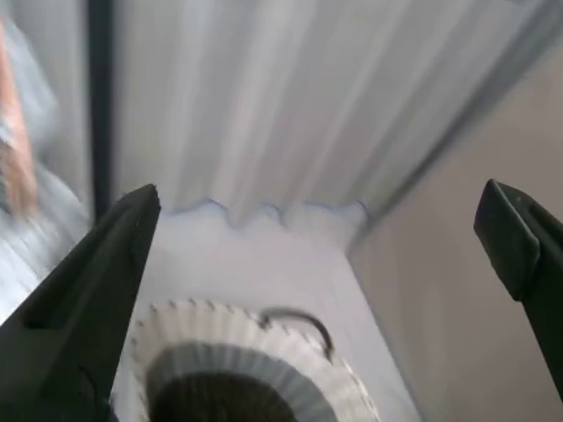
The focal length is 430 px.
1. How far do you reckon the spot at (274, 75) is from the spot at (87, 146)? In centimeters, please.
50.0
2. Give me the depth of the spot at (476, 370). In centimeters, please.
110.6
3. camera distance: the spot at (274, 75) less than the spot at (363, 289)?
yep
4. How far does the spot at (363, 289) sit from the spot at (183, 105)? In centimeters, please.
87.3
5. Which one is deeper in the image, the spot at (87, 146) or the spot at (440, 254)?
spot at (440, 254)
